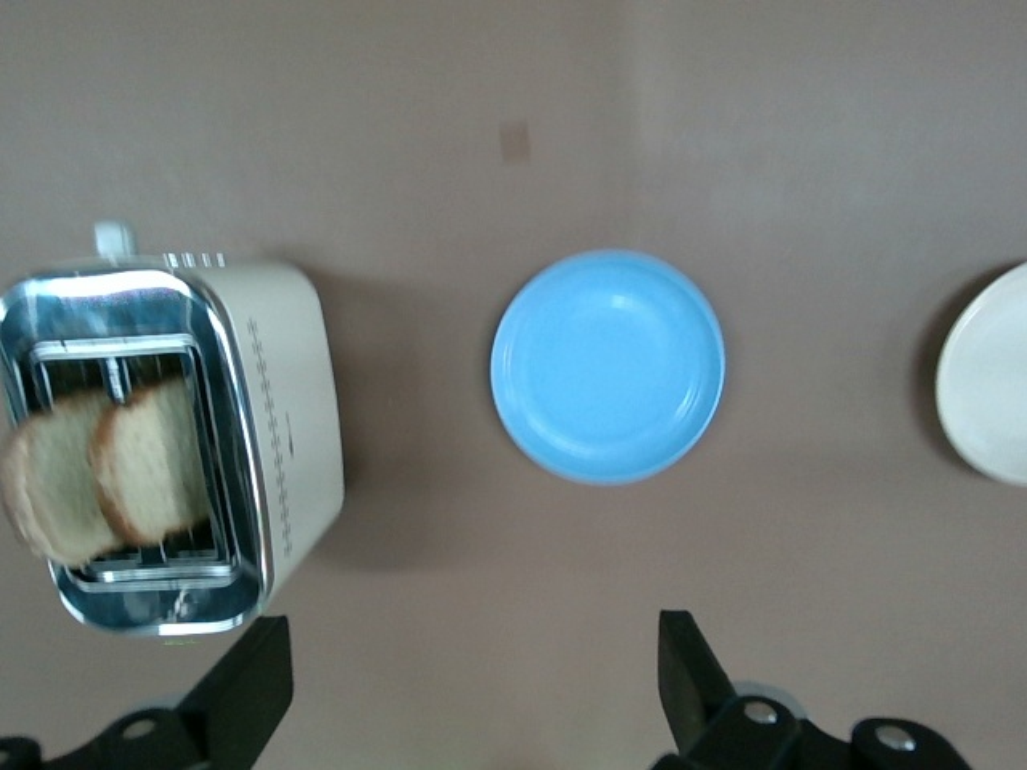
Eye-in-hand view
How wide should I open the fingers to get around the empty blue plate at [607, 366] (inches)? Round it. 8 inches
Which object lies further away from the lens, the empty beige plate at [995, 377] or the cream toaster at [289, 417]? The empty beige plate
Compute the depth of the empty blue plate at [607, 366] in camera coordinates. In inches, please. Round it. 21 inches
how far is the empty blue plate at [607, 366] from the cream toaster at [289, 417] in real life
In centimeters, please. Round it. 26 centimeters
